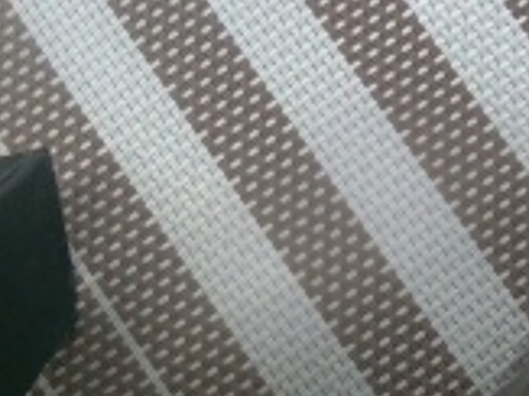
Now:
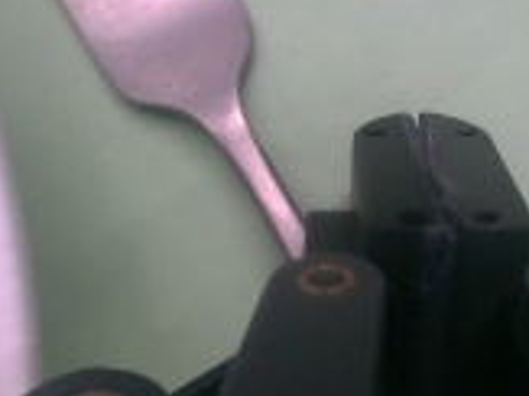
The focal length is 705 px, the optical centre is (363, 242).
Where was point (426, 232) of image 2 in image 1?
moved
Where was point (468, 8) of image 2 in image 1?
out of view
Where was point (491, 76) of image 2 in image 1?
out of view
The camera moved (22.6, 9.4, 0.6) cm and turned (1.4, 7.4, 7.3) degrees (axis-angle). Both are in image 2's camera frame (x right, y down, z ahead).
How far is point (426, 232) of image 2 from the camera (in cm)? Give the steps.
Match in image 1: it moved, so can't triangulate
Estimated depth ≈ 8.1 cm
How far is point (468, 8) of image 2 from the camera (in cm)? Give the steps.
Match in image 1: out of view, so can't triangulate
Estimated depth ≈ 11.8 cm
